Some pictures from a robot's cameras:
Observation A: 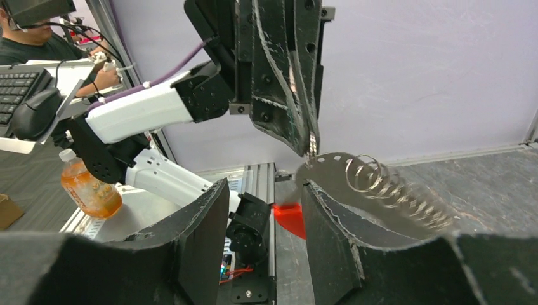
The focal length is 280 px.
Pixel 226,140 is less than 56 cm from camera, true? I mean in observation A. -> no
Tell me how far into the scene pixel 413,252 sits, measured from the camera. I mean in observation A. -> 4.0 cm
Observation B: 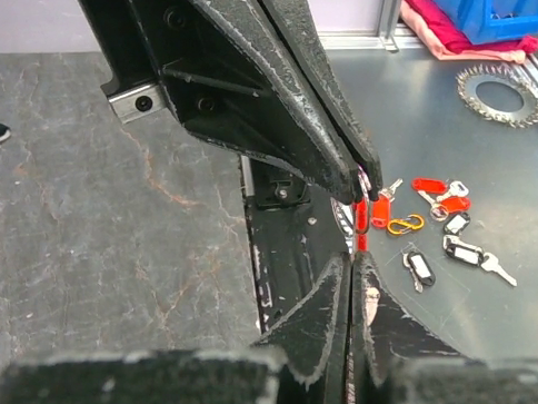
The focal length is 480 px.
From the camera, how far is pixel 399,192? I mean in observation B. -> 63.8 cm
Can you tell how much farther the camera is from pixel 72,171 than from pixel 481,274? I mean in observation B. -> 10.7 cm
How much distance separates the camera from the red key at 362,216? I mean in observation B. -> 14.3 cm
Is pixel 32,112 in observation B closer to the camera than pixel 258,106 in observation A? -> no
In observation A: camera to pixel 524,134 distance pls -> 74.7 cm
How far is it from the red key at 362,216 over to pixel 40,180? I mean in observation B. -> 59.2 cm
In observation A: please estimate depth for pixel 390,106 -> 71.0 cm
